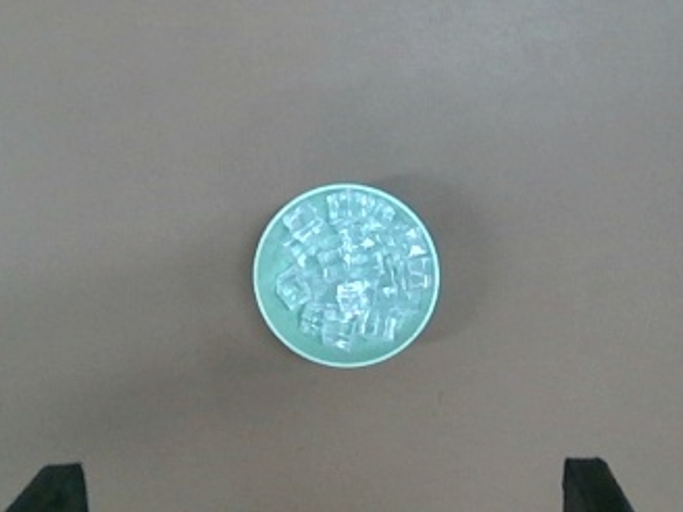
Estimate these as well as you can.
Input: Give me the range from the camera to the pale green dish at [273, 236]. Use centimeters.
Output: 59.2 cm
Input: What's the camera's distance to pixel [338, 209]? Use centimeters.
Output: 59.7 cm
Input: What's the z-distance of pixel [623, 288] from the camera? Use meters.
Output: 0.623 m
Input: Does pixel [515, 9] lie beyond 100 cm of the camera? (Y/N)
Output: N
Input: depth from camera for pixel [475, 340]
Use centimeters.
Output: 64.0 cm
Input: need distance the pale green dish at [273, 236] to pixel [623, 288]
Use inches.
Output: 10.8 in
